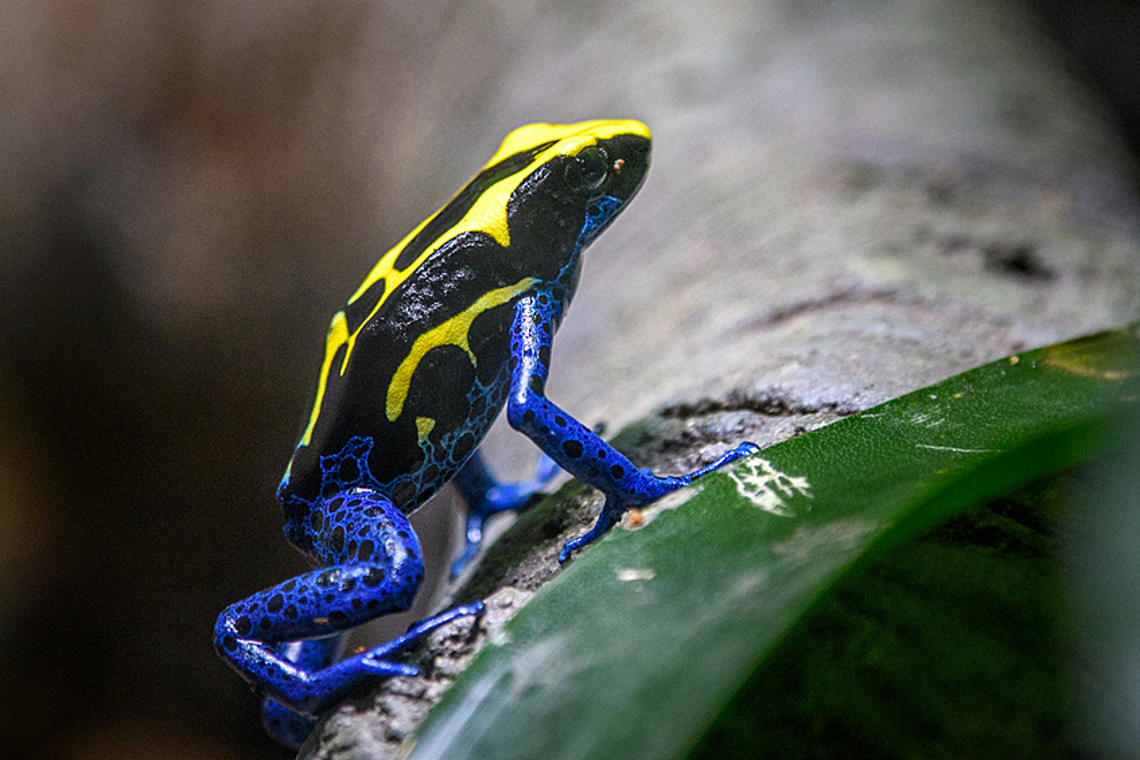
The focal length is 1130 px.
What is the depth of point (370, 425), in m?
0.096
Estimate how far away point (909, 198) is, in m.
0.121
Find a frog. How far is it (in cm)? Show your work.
Location: (440, 410)
Endpoints: (268, 728), (602, 120)
Size in pixels = sqrt((602 - 268)^2 + (728 - 120)^2) = 694 px
Physical size: about 6.0 cm
Distance from the camera = focal length * physical size / size in pixels = 1130 * 6.0 / 694 = 9.8 cm
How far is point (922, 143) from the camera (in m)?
0.130
